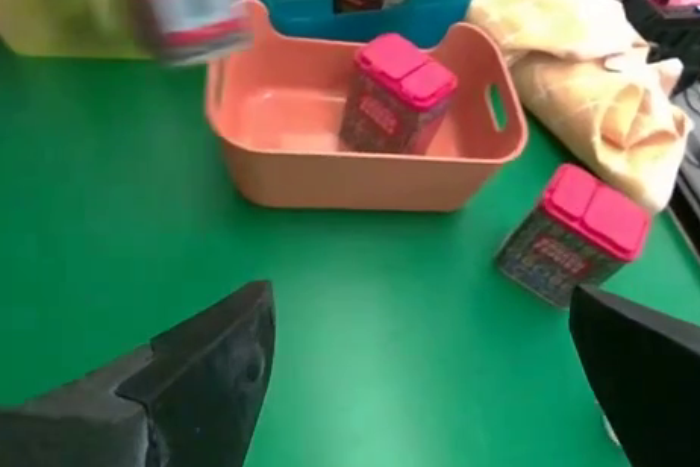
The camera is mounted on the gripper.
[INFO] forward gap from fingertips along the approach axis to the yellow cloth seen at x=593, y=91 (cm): 33
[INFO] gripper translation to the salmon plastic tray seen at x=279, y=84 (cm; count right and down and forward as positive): -10, -2, 32
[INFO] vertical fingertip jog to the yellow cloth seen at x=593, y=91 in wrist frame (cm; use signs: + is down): -1
